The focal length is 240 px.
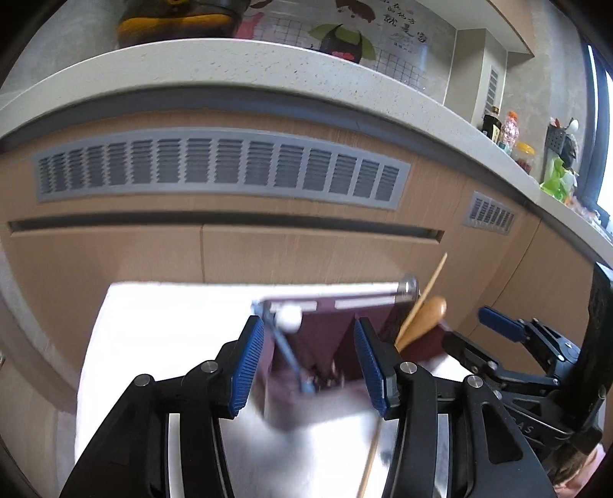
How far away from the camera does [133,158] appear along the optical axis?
0.206 metres

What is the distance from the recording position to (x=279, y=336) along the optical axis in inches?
6.84

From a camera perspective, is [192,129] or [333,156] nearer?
[192,129]

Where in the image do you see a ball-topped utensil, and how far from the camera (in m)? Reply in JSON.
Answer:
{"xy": [289, 320], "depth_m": 0.171}

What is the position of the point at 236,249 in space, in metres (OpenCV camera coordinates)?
(-0.099, -0.013, 0.323)

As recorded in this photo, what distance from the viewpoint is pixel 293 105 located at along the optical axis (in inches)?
9.04

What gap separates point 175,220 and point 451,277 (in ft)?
1.979

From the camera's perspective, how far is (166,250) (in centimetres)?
29.1

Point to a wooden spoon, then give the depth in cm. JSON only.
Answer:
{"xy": [425, 318], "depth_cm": 22.2}

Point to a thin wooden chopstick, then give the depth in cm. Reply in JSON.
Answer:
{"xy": [431, 284], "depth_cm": 24.0}

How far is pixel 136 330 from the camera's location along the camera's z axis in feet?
0.758

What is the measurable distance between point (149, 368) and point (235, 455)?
132mm

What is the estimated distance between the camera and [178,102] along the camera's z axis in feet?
0.623

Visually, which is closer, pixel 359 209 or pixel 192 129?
pixel 192 129

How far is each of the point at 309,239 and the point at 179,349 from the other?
0.765 ft

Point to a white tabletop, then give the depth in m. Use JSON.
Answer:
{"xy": [161, 330], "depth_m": 0.246}

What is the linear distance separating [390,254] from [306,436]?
1.065ft

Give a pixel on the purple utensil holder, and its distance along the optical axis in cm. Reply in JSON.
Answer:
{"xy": [326, 337], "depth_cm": 22.0}

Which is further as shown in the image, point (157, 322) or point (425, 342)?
point (157, 322)

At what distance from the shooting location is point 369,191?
0.322 metres

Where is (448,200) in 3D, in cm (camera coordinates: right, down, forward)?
(26.0, -10.9, 37.0)

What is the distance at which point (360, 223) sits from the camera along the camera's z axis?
0.364 m
